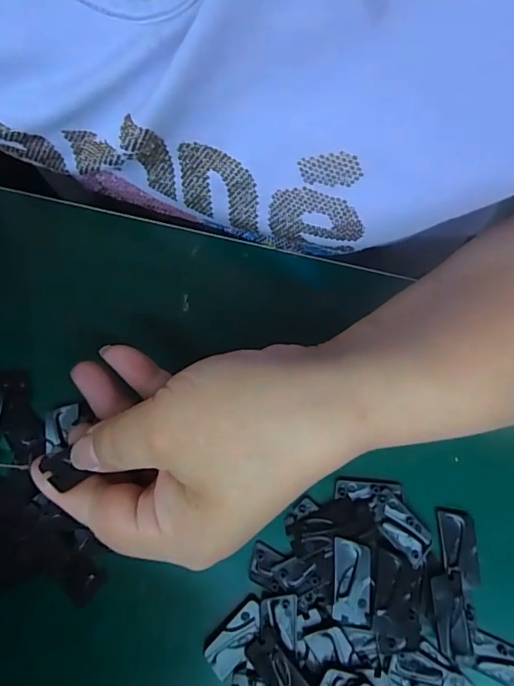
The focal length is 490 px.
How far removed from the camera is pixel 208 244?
0.280 meters

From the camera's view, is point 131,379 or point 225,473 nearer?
point 225,473

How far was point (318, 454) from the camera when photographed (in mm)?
167

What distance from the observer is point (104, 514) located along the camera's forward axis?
7.29 inches

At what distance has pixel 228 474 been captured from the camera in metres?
0.160

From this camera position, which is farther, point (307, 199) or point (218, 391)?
point (307, 199)

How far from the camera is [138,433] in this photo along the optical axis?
0.570ft

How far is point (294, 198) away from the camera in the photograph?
199mm

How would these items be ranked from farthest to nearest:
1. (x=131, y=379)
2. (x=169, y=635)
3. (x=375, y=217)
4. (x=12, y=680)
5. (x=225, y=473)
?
1. (x=169, y=635)
2. (x=12, y=680)
3. (x=131, y=379)
4. (x=375, y=217)
5. (x=225, y=473)

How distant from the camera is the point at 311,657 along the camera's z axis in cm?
22.0

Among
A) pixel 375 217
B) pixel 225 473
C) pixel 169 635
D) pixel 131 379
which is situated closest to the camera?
pixel 225 473

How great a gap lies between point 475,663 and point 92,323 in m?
0.249

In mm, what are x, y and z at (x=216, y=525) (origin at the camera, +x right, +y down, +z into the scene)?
(-14, 62, 166)

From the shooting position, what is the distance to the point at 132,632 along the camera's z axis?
55.1 cm

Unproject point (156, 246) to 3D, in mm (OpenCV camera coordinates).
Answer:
(-57, -55, 280)

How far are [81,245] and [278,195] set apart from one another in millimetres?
123

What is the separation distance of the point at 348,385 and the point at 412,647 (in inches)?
5.25

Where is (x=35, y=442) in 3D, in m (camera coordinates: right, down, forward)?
(-0.110, 0.049, 0.243)

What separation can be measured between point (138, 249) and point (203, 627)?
0.482 meters

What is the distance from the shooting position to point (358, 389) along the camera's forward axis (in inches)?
6.63

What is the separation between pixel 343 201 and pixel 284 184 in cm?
2.5

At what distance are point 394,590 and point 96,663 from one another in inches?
17.34

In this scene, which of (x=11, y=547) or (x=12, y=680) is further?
(x=12, y=680)
